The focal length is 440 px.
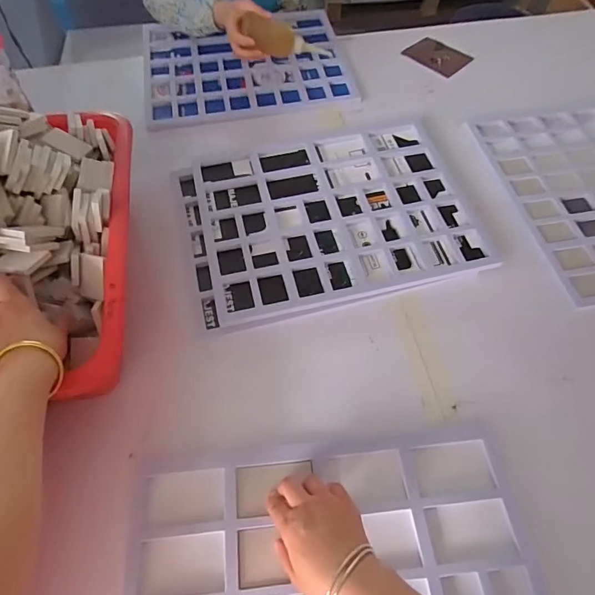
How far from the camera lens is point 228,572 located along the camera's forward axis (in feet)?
1.498

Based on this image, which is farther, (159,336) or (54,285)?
(159,336)

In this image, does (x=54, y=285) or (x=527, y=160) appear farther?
(x=527, y=160)

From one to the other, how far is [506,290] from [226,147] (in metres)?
0.529

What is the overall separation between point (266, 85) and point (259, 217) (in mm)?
354

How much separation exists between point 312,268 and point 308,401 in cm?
20.0

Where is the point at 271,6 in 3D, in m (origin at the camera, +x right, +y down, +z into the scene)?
(-0.066, -0.734, 1.102)

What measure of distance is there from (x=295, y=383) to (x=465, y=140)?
0.553 metres

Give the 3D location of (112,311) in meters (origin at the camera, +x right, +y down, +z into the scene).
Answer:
(-0.205, 0.016, 0.483)

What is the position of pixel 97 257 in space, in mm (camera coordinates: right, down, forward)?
(-247, -49, 539)

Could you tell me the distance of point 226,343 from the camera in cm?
58.7

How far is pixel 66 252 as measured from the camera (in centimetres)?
53.3

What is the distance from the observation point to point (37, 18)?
1.424 metres

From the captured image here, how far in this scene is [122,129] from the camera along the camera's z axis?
25.64 inches

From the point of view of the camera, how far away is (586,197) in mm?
730

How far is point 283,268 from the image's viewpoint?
2.147 ft

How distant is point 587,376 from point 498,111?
543 millimetres

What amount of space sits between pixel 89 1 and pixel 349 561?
6.941ft

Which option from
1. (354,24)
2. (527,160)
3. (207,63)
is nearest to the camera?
(527,160)

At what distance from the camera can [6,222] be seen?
1.697ft

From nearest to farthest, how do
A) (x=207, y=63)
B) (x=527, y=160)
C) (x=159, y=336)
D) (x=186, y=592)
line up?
(x=186, y=592), (x=159, y=336), (x=527, y=160), (x=207, y=63)

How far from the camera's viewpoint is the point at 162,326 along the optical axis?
608 millimetres

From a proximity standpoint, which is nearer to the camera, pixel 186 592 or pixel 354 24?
pixel 186 592
